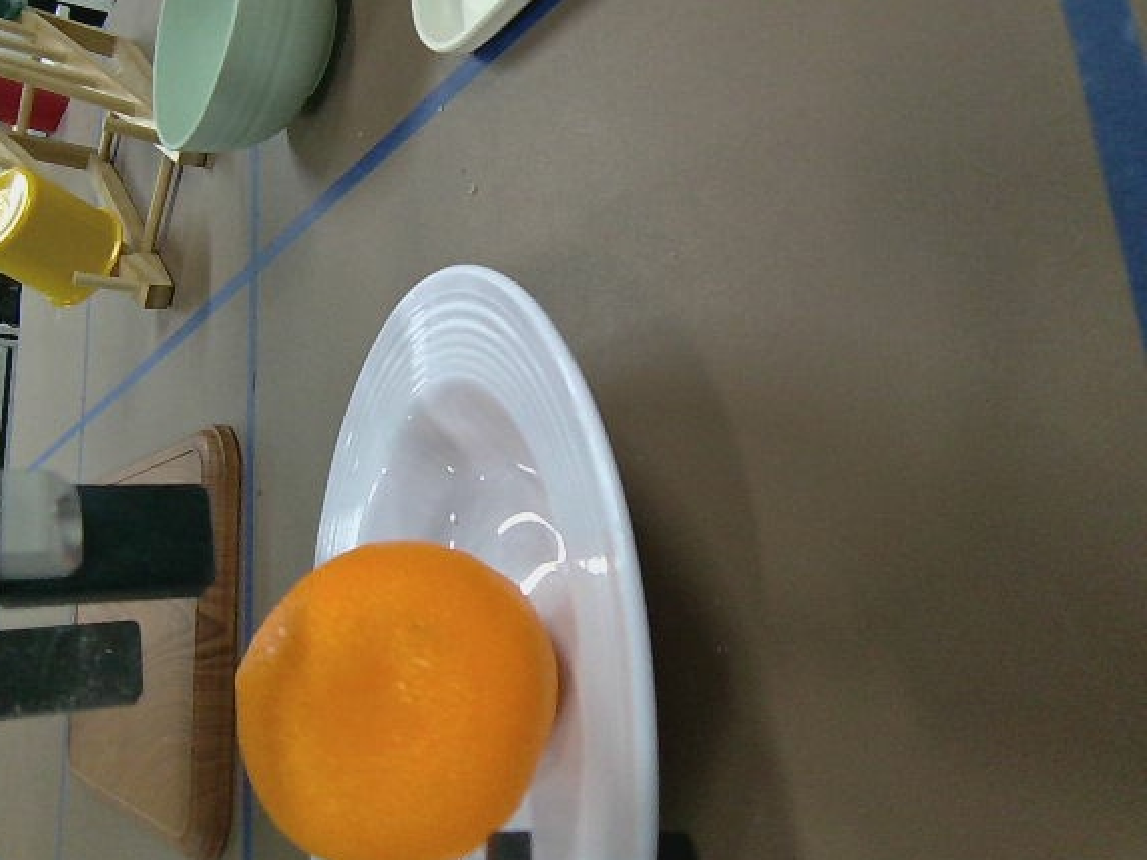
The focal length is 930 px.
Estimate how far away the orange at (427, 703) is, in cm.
21.1
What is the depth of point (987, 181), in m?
0.174
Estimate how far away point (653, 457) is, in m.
0.238
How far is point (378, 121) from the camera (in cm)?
38.8
